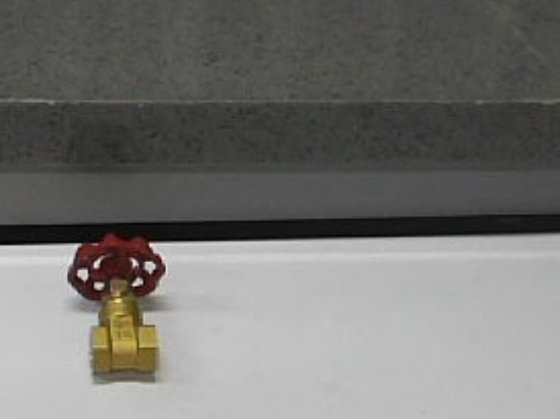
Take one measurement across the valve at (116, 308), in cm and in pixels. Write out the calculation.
Physical size ≈ 7.3 cm
Edges: (116, 236), (116, 370)
Size in pixels = 370 - 236 = 134 px
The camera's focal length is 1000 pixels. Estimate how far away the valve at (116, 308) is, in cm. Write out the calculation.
Distance from the camera = focal length * physical size / size in pixels = 1000 * 7.3 / 134 = 54.5 cm
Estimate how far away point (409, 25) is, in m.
0.63
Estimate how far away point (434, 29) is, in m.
0.62
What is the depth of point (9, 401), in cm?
49.6
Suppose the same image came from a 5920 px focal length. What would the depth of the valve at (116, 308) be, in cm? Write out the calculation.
Distance from the camera = focal length * physical size / size in pixels = 5920 * 7.3 / 134 = 322.5 cm
